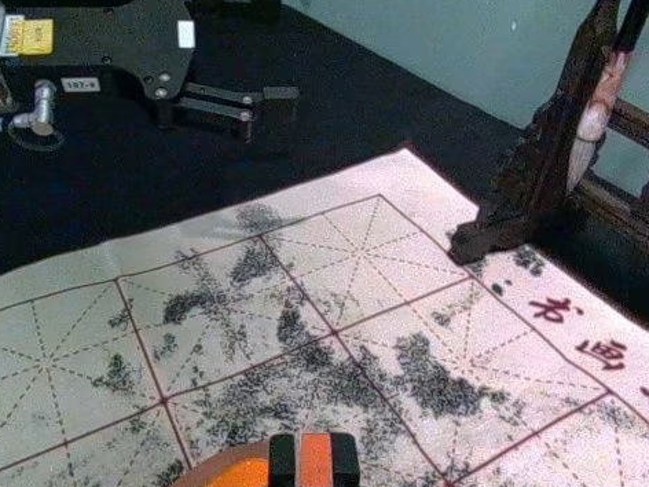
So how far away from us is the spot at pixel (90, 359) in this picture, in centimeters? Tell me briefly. The camera is separated from the spot at pixel (90, 359) by 27.8 cm.
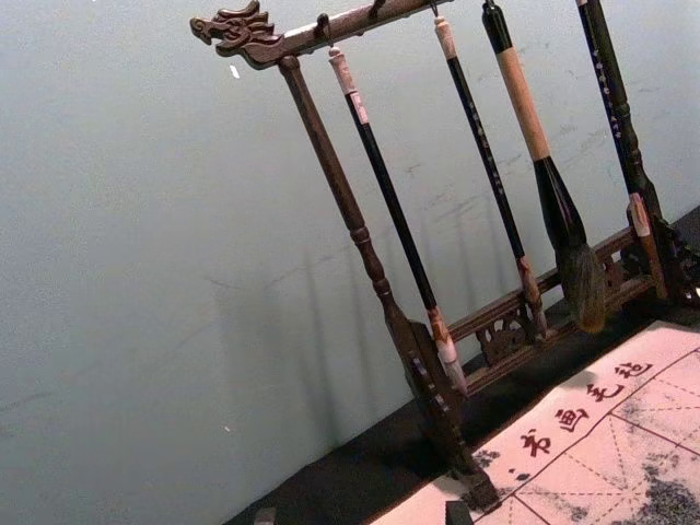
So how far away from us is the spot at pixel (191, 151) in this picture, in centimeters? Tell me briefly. The camera is separated from the spot at pixel (191, 151) by 34.5 cm.
